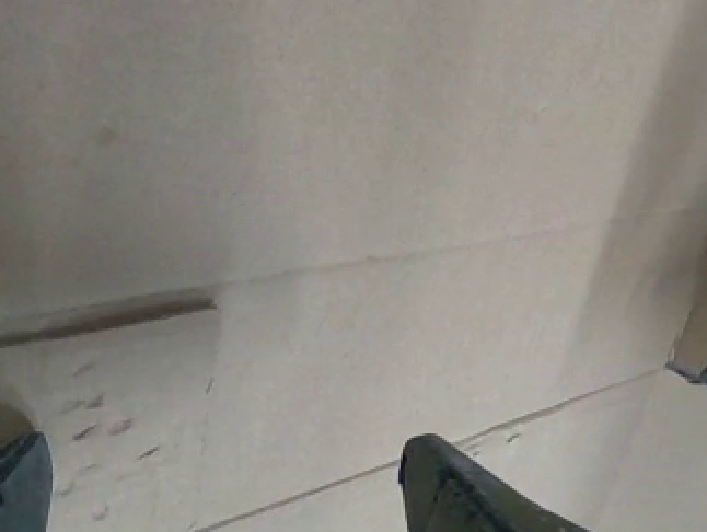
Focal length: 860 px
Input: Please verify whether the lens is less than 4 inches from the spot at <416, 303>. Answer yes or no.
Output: no
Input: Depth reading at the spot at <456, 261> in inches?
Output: 8.2 inches
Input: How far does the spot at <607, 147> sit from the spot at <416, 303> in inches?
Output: 2.7 inches
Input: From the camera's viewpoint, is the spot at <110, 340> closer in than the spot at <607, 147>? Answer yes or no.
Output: yes
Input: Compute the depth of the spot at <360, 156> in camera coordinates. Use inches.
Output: 6.8 inches
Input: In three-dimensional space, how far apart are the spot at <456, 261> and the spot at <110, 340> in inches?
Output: 3.6 inches
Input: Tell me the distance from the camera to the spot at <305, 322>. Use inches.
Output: 7.1 inches
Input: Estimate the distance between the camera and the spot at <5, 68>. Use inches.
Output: 4.6 inches
